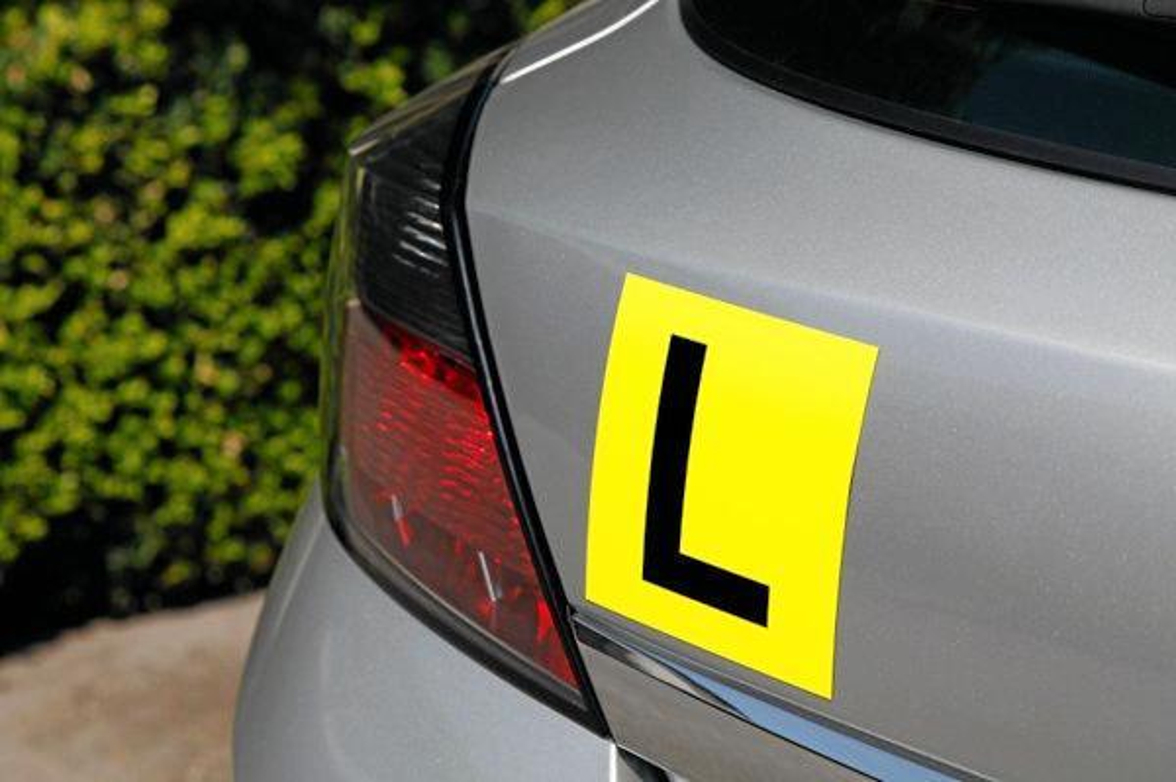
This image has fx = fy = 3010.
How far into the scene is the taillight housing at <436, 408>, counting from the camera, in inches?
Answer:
54.6
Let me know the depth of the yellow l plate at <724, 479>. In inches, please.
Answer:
48.5
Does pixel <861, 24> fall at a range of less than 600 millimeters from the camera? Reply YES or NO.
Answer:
NO
